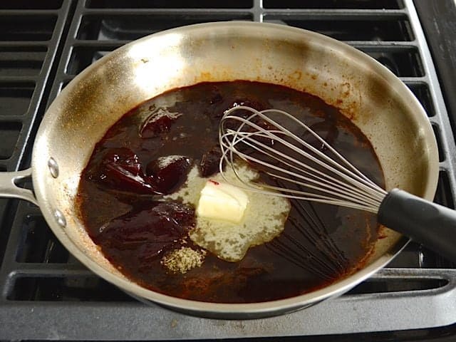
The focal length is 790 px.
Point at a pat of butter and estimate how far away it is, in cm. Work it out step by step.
Position in the image: (222, 201)
Edge pixels: (199, 198), (246, 206)
Span in pixels = √((246 − 199)² + (206 − 198)²) = 48 px
Actual span ≈ 3.2 cm
Depth = focal length × actual span ÷ span in pixels = 790 × 3.2 ÷ 48 = 52.7 cm
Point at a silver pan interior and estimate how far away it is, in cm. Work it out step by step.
Position in the image: (217, 65)
Edge pixels: (38, 136), (422, 113)
Span in pixels = √((422 − 38)² + (136 − 113)²) = 385 px
Actual span ≈ 29.4 cm
Depth = focal length × actual span ÷ span in pixels = 790 × 29.4 ÷ 385 = 60.3 cm
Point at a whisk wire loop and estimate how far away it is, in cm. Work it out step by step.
Position in the image: (294, 162)
Edge pixels: (220, 125), (380, 203)
Span in pixels = √((380 − 220)² + (203 − 125)²) = 178 px
Actual span ≈ 12.6 cm
Depth = focal length × actual span ÷ span in pixels = 790 × 12.6 ÷ 178 = 55.9 cm
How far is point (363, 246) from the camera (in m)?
0.524
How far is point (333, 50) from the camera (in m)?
0.609
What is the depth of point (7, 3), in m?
0.748
